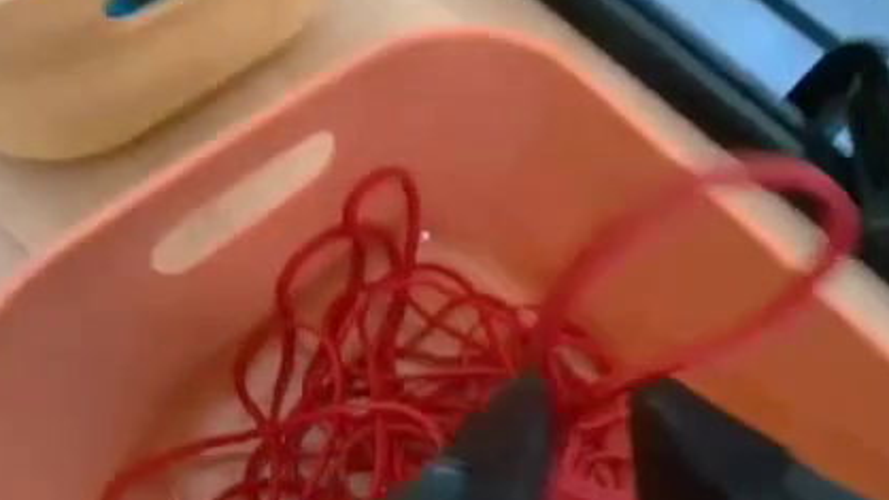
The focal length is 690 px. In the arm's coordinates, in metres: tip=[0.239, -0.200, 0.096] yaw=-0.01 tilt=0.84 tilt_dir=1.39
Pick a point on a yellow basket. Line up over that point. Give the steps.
Yellow basket: at (47, 75)
Going straight down, the gripper lands at: (497, 495)
Gap right in the image ≈ -0.118 m
Gap up in the image ≈ 0.084 m
Image right, in the arm's axes = (cos(yaw), sin(yaw)) = (cos(-0.01), sin(-0.01)) = (1.000, -0.010)
Image up, in the arm's axes = (-sin(yaw), cos(yaw)) = (0.010, 1.000)
Move = gap right × image right + gap up × image up = -0.118 × (1.000, -0.010) + 0.084 × (0.010, 1.000) = (-0.117, 0.085) m
Target = tip + move = (0.239, -0.200) + (-0.117, 0.085) = (0.122, -0.115) m
Length of the move = √((-0.117)² + 0.085²) = 0.145 m
Lined up before the move (within 0.02 m)? 0.145 ≥ 0.02, so no
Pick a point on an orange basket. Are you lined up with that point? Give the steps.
Orange basket: at (94, 352)
Going straight down, the gripper lands at: (497, 495)
Gap right in the image ≈ -0.091 m
Gap up in the image ≈ 0.017 m
Image right, in the arm's axes = (cos(yaw), sin(yaw)) = (cos(-0.01), sin(-0.01)) = (1.000, -0.010)
Image up, in the arm's axes = (-sin(yaw), cos(yaw)) = (0.010, 1.000)
Move = gap right × image right + gap up × image up = -0.091 × (1.000, -0.010) + 0.017 × (0.010, 1.000) = (-0.091, 0.018) m
Target = tip + move = (0.239, -0.200) + (-0.091, 0.018) = (0.148, -0.182) m
Length of the move = √((-0.091)² + 0.018²) = 0.093 m
Lined up (within 0.02 m)? 0.093 ≥ 0.02, so no
